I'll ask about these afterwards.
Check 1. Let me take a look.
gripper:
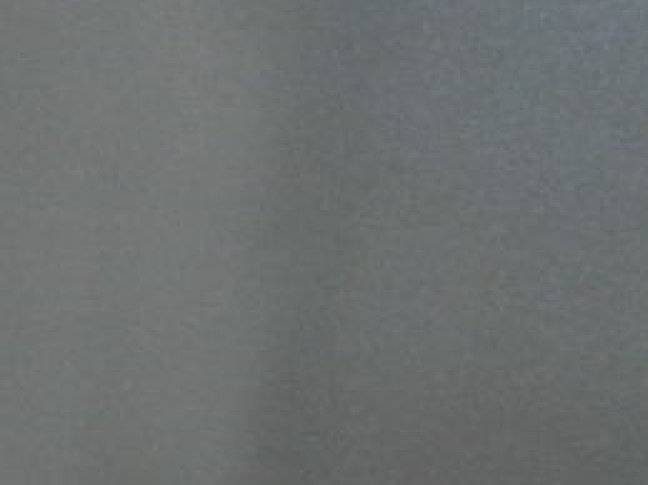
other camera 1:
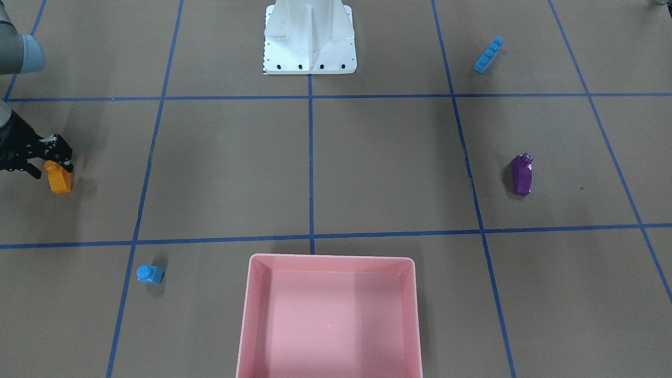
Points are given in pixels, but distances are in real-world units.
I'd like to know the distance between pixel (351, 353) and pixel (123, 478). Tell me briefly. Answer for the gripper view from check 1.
roughly 4.2 cm
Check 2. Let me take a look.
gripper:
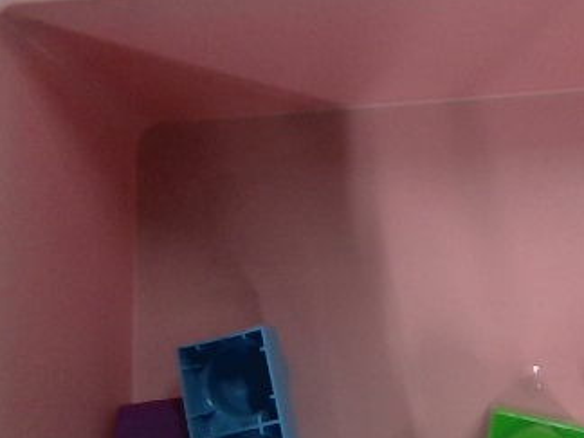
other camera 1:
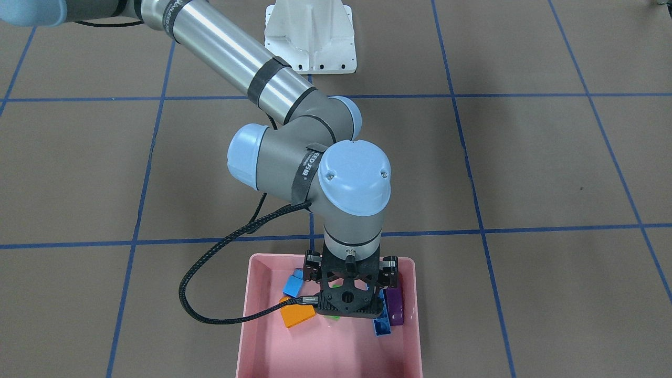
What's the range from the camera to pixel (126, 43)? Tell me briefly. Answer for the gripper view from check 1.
20.4 cm or so.
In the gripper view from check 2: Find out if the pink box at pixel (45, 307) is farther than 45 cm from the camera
No.
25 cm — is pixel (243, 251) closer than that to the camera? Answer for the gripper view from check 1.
Yes.
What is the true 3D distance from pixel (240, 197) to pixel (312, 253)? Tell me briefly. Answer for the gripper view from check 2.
About 3.7 cm apart.
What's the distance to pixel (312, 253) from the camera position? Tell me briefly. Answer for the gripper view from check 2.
32.7 cm from the camera.
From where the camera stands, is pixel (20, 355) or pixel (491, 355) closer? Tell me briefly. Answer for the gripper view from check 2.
Should be pixel (20, 355).
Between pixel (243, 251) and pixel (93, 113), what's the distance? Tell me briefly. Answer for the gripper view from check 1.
Looks like 3.5 cm.
